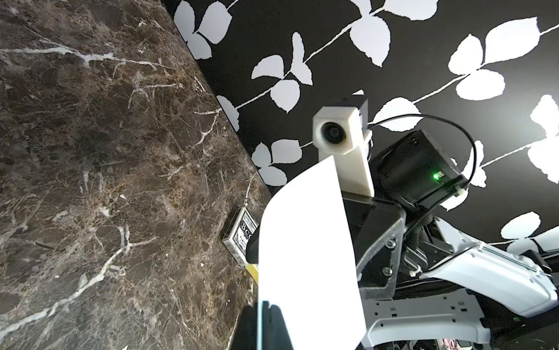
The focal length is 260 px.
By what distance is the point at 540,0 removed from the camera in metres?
0.51

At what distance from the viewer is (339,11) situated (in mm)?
578

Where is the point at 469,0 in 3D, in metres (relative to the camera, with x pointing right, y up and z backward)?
(0.373, 0.321, -0.526)

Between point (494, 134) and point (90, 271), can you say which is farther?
point (494, 134)

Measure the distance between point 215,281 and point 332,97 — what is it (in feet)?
1.58

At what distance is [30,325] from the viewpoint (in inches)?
8.58

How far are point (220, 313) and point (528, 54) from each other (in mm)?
744

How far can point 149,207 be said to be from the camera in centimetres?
36.4

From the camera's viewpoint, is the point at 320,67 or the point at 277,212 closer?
the point at 277,212

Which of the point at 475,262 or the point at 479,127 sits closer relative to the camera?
the point at 475,262

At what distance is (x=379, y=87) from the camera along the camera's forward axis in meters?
0.63

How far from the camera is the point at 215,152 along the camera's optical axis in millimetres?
556

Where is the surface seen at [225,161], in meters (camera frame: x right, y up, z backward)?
(-0.122, 0.030, -0.579)

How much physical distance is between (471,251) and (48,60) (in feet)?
1.83

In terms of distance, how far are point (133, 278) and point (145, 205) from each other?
92mm

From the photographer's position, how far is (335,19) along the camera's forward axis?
0.59m

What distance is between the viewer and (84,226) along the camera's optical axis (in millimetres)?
281

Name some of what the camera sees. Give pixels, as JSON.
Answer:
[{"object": "sheet", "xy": [307, 256]}]
